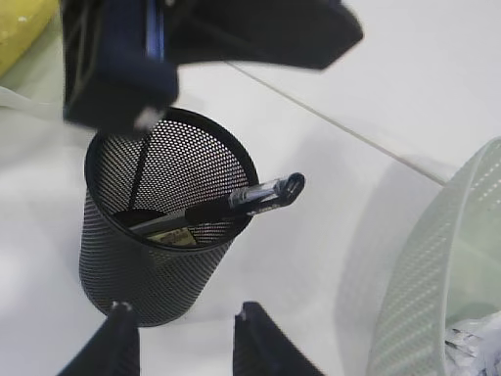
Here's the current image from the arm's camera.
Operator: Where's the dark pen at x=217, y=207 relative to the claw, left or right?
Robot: right
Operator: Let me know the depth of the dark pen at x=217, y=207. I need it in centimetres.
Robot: about 22.5 centimeters
